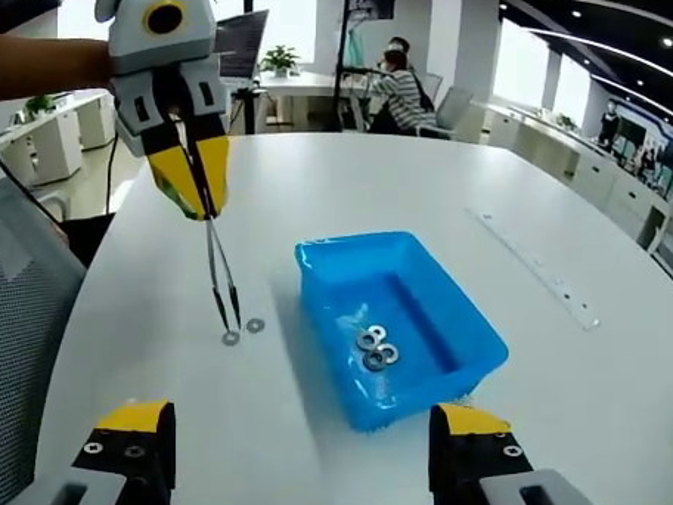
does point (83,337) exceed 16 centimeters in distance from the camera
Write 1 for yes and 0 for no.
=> 1
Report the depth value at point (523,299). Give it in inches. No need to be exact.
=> The depth is 13 inches.
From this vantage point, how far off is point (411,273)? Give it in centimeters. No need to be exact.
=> Point (411,273) sits about 31 centimeters away.
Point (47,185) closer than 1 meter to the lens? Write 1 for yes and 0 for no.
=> 0
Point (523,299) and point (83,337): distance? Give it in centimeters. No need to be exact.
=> 48 centimeters or so.
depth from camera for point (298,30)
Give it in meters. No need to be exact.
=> The camera is 3.36 meters from point (298,30).
